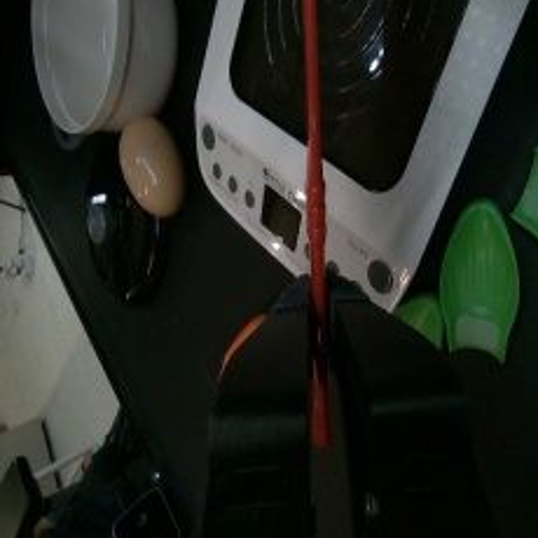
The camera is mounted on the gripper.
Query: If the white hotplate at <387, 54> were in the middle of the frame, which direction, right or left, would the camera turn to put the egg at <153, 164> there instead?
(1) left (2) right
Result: (1)
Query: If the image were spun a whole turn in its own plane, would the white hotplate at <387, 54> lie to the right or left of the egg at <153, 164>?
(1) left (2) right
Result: (2)
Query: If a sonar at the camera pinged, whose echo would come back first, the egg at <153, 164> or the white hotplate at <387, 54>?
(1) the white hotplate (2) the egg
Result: (1)
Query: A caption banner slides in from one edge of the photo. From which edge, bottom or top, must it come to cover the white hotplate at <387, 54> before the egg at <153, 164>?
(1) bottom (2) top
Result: (2)
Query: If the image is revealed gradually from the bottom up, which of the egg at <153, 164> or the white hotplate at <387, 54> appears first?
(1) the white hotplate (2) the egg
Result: (2)
